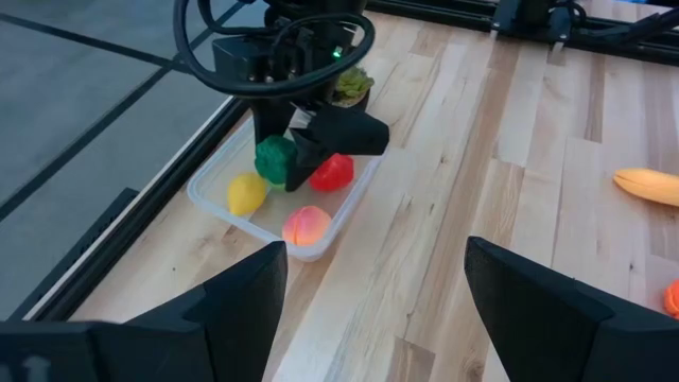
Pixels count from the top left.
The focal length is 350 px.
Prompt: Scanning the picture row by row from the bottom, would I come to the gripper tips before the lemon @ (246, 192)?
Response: Yes

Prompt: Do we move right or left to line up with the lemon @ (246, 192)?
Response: Left

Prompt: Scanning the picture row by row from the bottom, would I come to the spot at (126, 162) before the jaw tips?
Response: No

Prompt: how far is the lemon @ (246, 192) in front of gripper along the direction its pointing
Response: 0.273 m

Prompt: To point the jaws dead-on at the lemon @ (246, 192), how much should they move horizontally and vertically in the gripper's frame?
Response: 0.121 m left, 0.076 m down

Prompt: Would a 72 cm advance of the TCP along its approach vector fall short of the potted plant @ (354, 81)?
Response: No

